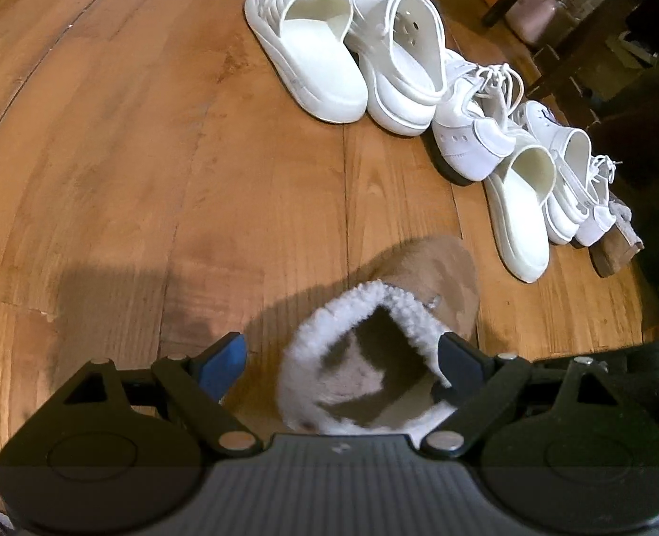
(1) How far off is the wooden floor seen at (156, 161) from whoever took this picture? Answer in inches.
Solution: 9.6 inches.
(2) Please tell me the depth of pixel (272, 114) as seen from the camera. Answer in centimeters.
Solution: 30.8 centimeters.
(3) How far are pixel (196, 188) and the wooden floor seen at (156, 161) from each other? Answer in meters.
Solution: 0.042 meters.
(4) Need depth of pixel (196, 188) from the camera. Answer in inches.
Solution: 9.9 inches.
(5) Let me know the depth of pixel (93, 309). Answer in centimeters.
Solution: 19.0 centimeters.
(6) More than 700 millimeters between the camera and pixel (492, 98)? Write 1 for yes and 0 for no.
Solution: 0
